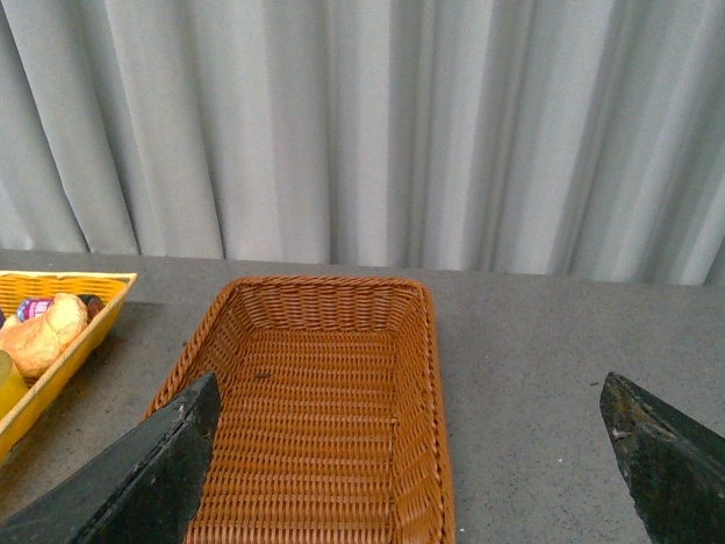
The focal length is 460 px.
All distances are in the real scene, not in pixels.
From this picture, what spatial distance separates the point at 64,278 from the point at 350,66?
45.1 cm

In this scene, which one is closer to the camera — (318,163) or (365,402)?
(365,402)

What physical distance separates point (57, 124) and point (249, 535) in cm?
59.3

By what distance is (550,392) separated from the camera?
48.1 cm

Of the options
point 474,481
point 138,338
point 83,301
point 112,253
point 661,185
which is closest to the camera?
point 474,481

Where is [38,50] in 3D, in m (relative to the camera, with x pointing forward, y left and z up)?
(0.581, 0.406, 0.278)

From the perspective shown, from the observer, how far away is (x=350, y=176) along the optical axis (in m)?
0.674

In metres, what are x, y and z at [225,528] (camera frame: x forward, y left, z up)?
(0.341, 0.102, -0.192)

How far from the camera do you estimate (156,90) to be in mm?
599

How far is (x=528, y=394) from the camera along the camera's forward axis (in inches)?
18.88

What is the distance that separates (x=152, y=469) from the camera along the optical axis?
72mm

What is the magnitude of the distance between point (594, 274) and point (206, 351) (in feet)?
1.906

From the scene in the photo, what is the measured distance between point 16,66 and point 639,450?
789 millimetres

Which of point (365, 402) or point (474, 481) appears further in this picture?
point (365, 402)

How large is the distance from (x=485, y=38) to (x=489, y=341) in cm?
36.4

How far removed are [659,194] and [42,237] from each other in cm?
93.8

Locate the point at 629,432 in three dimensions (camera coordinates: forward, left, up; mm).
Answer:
(88, -52, -31)

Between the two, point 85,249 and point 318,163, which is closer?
point 318,163

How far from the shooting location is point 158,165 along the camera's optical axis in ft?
2.155

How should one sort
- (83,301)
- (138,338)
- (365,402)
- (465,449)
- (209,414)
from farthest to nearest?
1. (138,338)
2. (83,301)
3. (365,402)
4. (465,449)
5. (209,414)

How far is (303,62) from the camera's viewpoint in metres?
0.587

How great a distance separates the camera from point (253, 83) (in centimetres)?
60.0

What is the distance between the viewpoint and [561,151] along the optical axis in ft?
2.014
